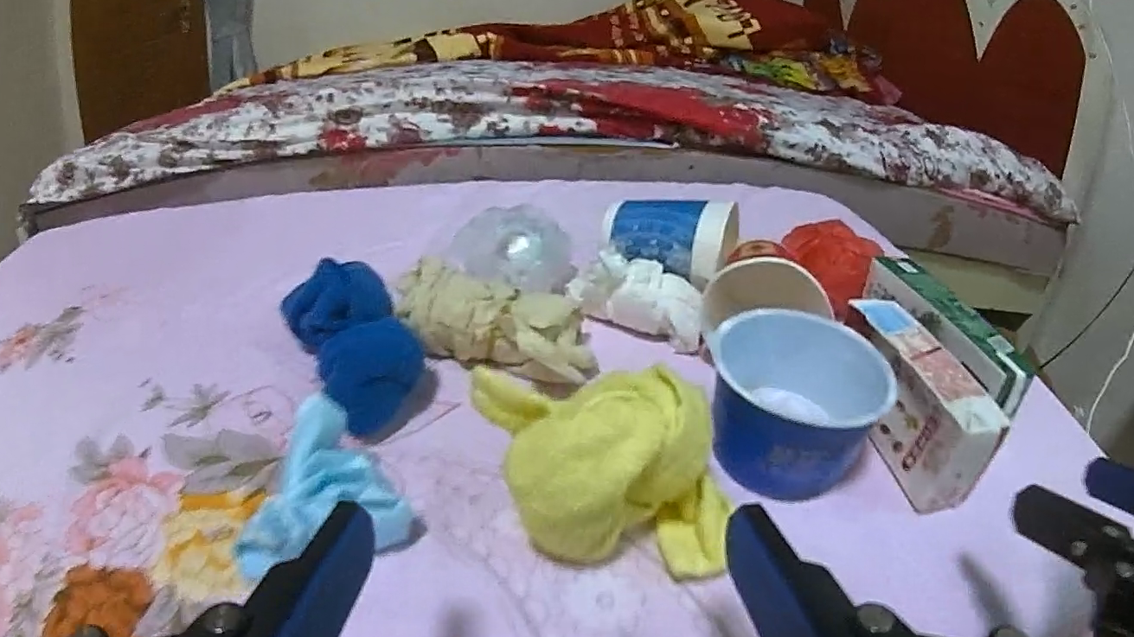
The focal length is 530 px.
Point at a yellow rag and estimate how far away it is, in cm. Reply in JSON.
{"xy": [611, 462], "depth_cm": 15.7}
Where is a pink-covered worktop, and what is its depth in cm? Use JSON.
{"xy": [126, 334], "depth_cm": 29.9}
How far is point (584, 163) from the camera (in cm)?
58.7
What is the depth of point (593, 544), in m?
0.172
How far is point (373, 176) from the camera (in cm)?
58.2
